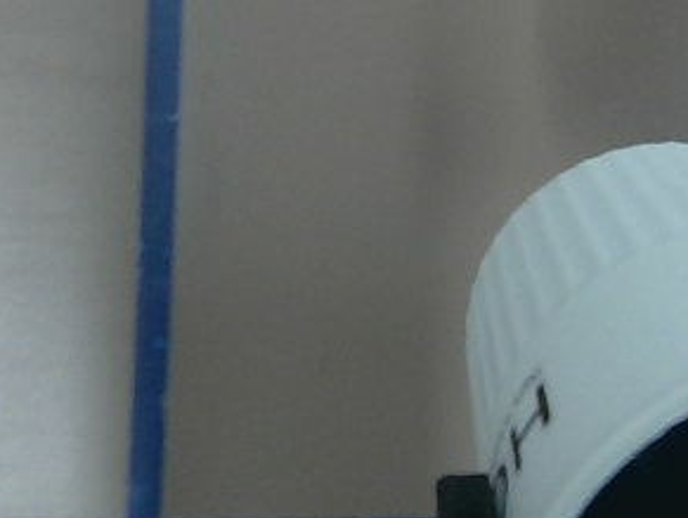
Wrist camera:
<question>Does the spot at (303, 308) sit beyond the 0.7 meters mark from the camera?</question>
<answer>No</answer>
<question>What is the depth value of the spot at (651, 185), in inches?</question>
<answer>6.6 inches</answer>
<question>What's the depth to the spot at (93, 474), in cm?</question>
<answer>32.7 centimeters</answer>
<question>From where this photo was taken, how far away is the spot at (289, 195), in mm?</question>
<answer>314 millimeters</answer>
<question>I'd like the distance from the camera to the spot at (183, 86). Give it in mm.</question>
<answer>306 millimeters</answer>
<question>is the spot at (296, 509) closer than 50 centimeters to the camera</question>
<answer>Yes</answer>
